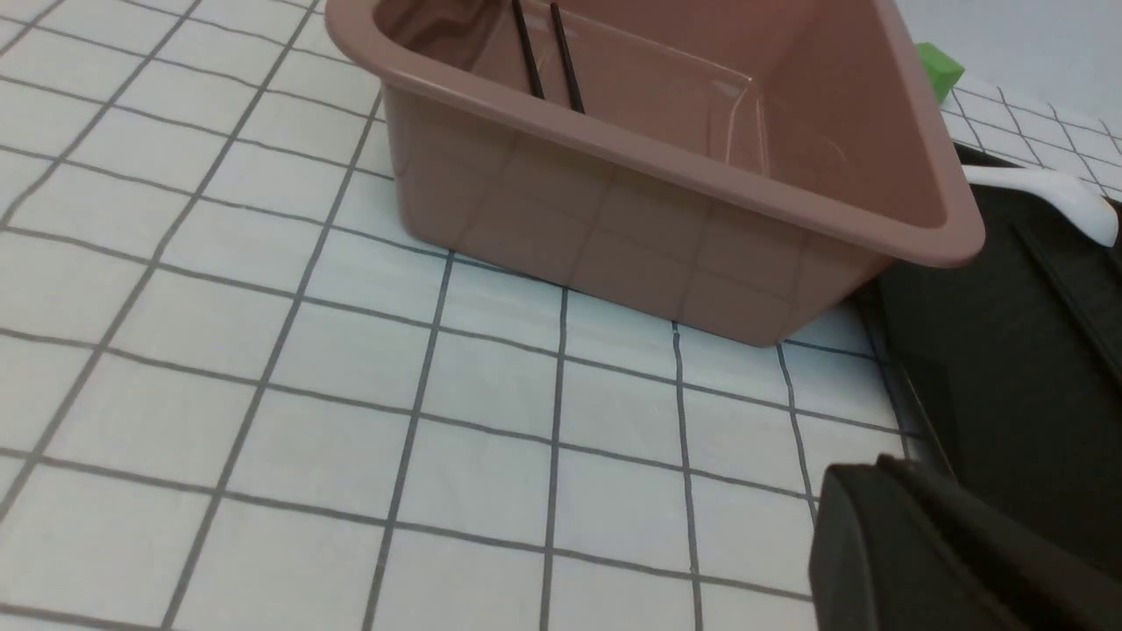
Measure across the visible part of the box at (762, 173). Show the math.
Real span ≈ 21.0 cm
Edge pixels: (394, 173), (963, 173)
Span in the image = 963 - 394 = 569 px
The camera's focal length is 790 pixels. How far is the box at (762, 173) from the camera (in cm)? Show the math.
Distance from the camera = focal length · real span / span in the image = 790 · 21.0 / 569 = 29.2 cm
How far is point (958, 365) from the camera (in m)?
0.348
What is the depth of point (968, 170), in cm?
47.1
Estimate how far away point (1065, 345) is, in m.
0.391
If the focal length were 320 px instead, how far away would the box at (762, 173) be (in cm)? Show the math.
Distance from the camera = focal length · real span / span in the image = 320 · 21.0 / 569 = 11.8 cm
